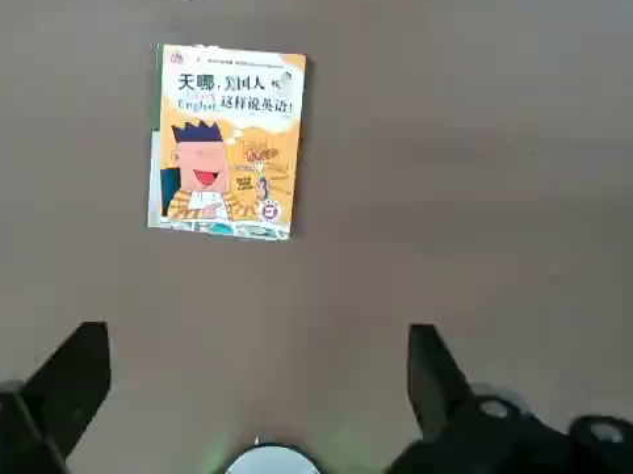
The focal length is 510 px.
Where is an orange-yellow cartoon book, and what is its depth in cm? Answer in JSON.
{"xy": [227, 145], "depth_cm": 64.8}
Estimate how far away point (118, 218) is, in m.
0.690
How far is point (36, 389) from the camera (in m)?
0.107
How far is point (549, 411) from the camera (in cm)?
73.0
